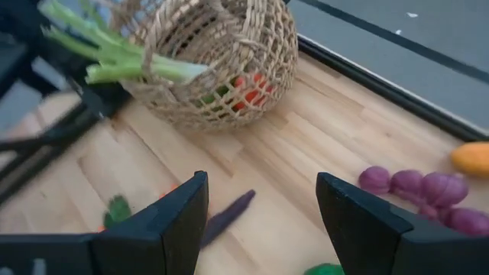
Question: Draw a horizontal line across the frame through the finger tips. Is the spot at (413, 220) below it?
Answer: yes

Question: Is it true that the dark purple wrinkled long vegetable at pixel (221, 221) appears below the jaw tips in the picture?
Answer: yes

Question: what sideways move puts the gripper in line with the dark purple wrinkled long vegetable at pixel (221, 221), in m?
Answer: left 0.046 m

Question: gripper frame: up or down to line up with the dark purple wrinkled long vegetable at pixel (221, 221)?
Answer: down

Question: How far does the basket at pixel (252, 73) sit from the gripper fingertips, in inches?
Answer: 10.4 in

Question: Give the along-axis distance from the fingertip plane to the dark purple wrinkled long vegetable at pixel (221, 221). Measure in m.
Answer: 0.245 m

